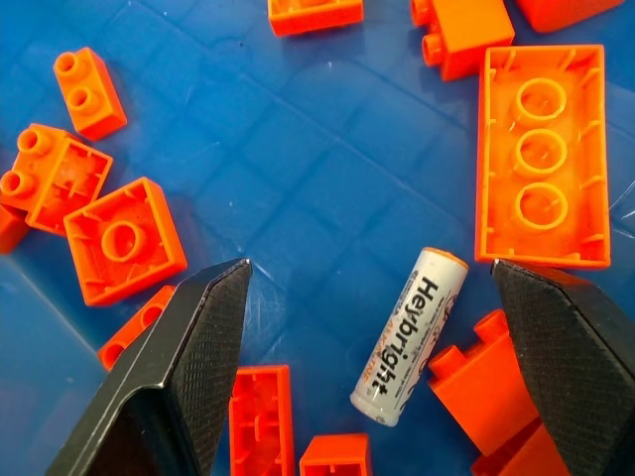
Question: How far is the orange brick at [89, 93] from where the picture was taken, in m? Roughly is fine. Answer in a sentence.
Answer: The range from the camera to the orange brick at [89, 93] is 0.15 metres.

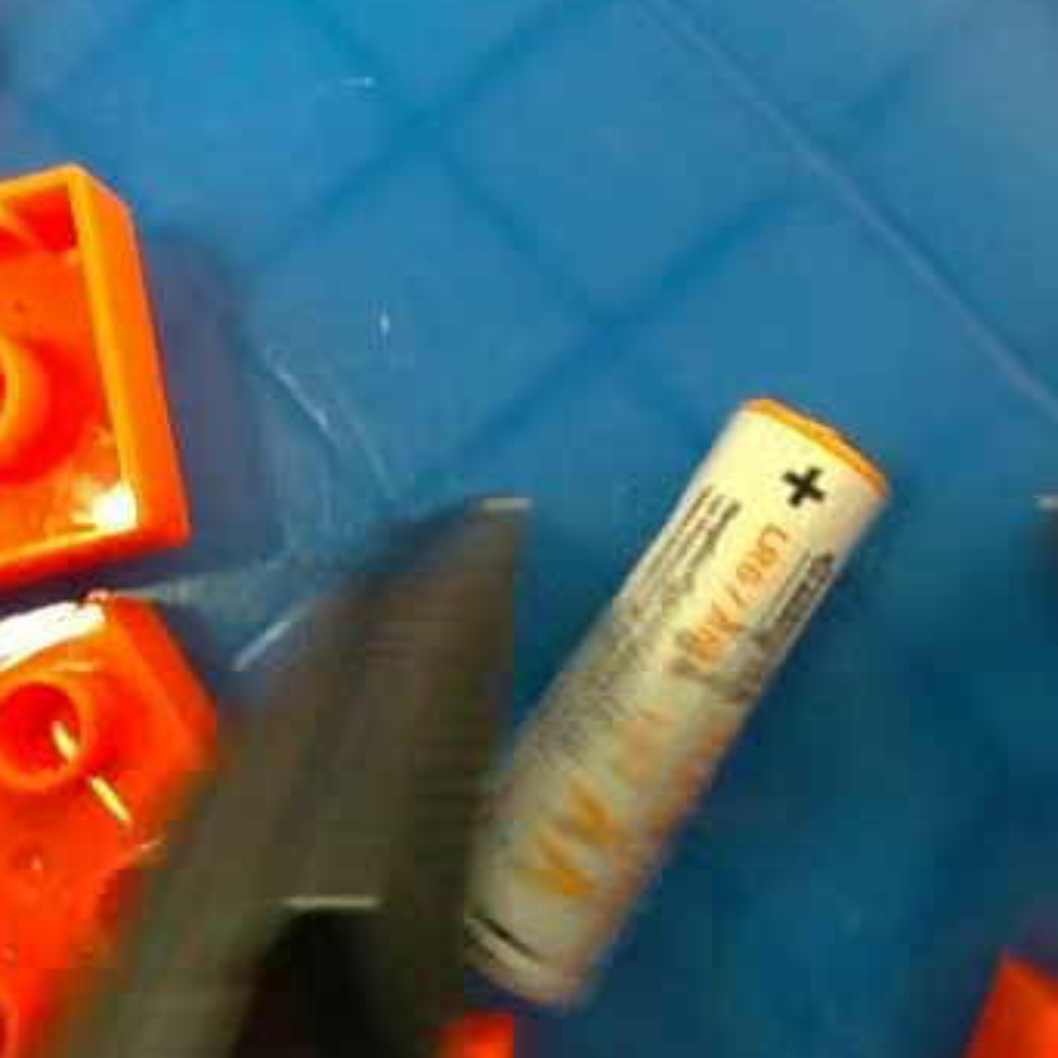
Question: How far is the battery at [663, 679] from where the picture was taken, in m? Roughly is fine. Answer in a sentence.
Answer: The range from the camera to the battery at [663, 679] is 0.10 metres.

